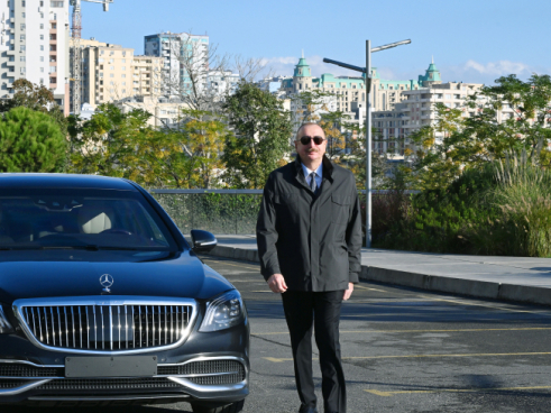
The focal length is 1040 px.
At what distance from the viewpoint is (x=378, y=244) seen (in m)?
26.0

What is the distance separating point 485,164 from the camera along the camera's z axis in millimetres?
25479

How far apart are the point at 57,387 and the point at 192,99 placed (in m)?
49.5

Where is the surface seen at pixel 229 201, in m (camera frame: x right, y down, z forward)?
(-1.47, -0.16, 33.26)

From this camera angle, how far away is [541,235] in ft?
68.1

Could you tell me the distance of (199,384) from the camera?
5.89m

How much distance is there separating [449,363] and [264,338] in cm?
218

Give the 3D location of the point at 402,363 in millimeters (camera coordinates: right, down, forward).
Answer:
(1070, 1321, 8734)

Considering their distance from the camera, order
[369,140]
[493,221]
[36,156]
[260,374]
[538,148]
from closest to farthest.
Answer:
[260,374]
[493,221]
[369,140]
[538,148]
[36,156]

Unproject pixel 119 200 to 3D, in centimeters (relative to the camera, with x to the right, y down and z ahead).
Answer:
(-111, -4, 746)

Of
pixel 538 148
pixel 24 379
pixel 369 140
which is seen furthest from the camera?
pixel 538 148

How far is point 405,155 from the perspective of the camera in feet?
147

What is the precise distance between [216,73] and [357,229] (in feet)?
161

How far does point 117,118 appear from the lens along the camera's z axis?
4472 centimetres

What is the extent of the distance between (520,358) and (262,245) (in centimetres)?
383

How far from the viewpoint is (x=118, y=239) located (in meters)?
7.04

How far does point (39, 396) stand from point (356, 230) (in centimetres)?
202

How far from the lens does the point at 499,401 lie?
277 inches

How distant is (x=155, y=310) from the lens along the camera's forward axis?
19.2 ft

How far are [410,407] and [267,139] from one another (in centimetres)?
3677

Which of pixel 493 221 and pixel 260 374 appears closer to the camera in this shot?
pixel 260 374

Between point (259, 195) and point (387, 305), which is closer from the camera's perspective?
point (387, 305)

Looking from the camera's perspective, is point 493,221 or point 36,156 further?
point 36,156
